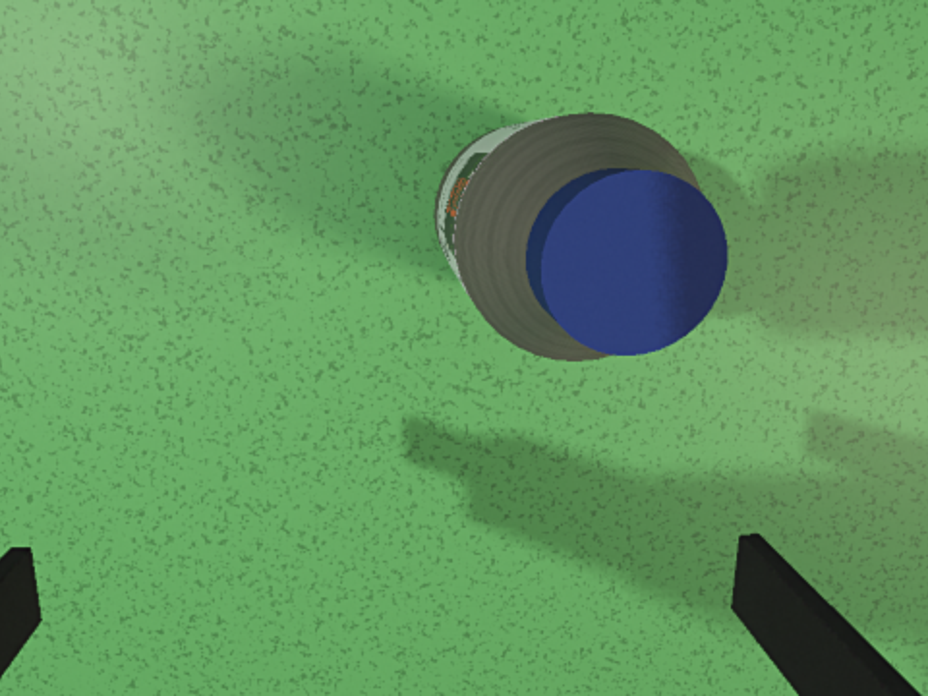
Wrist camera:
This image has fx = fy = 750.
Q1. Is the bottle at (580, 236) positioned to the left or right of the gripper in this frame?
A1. Right

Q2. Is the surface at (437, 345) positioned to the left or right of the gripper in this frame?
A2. Right

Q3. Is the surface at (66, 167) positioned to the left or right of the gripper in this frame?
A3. Left

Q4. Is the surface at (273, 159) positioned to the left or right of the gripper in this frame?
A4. Left

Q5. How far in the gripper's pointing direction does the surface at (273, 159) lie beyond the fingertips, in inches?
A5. Roughly 4.8 inches

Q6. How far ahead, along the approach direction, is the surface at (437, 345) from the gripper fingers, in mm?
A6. Roughly 121 millimetres

